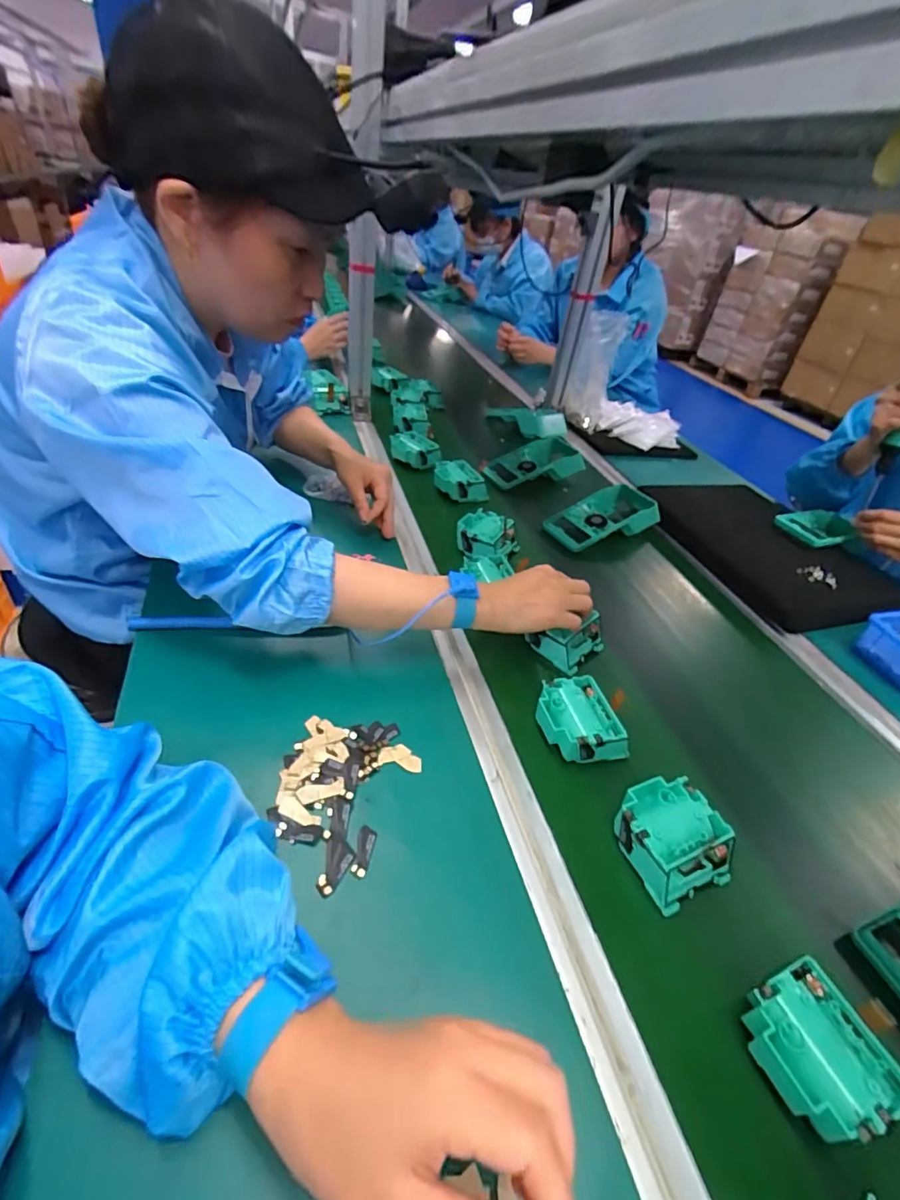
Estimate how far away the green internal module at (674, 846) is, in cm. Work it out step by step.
Opposite edges: (652, 778), (723, 885)
Real size ~ 10.1 cm
Apparent size = sqrt((723 - 652)**2 + (885 - 778)**2) = 128 px
Focal length ~ 520 px
Distance = focal length * real size / apparent size = 520 * 10.1 / 128 = 41.0 cm
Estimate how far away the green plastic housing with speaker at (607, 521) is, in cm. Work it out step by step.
Opposite edges: (557, 542), (649, 496)
Real size ~ 16.1 cm
Apparent size = sqrt((649 - 557)**2 + (542 - 496)**2) = 103 px
Distance = focal length * real size / apparent size = 520 * 16.1 / 103 = 81.3 cm
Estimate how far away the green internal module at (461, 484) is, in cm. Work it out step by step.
Opposite edges: (433, 482), (485, 482)
Real size ~ 8.4 cm
Apparent size = 485 - 433 = 52 px
Distance = focal length * real size / apparent size = 520 * 8.4 / 52 = 84.0 cm
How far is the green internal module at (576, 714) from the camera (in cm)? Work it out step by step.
Opposite edges: (536, 723), (622, 723)
Real size ~ 8.0 cm
Apparent size = 622 - 536 = 86 px
Distance = focal length * real size / apparent size = 520 * 8.0 / 86 = 48.4 cm
